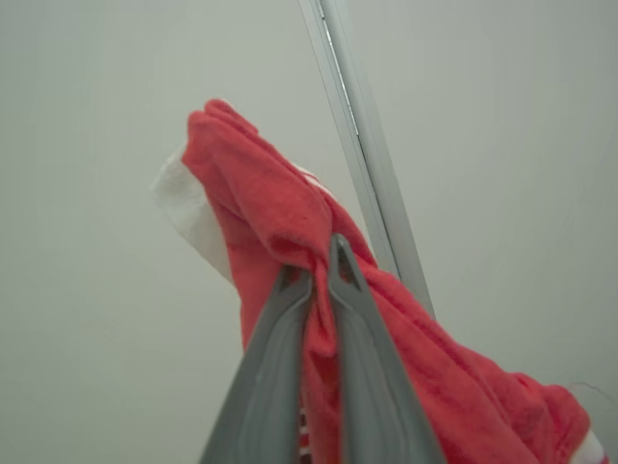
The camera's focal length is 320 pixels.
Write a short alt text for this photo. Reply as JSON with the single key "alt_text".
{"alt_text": "A gripper with grey fingers holding a bunched red and white cloth item in front of a pale surface."}
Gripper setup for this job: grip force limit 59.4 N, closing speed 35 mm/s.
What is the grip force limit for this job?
59.4 N
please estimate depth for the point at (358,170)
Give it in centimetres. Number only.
49.5
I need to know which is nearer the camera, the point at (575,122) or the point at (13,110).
point at (13,110)
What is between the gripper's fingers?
Red fabric
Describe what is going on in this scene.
Two grey gripper fingers reach up from the bottom of the view and pinch a crumpled piece of red fabric with some white parts. Behind it is a plain, pale grey-green surface crossed by a slanted metallic-looking strip.
